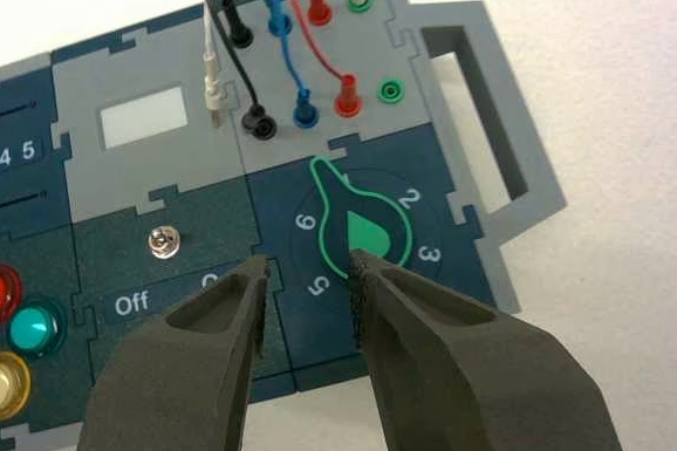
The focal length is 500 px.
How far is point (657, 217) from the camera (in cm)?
26.4
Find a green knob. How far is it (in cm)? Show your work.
Position in the image: (360, 224)
Edge pixels: (321, 219), (404, 210)
Apparent size = √((404 - 321)² + (219 - 210)²) = 83 px
True size ≈ 3.8 cm
Distance from the camera = focal length · true size / apparent size = 500 · 3.8 / 83 = 22.9 cm
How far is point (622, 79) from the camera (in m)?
0.29
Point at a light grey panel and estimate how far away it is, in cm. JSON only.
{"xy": [80, 135], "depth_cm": 28.2}
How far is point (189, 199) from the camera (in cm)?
26.3
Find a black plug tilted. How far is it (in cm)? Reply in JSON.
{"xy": [253, 118], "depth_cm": 26.5}
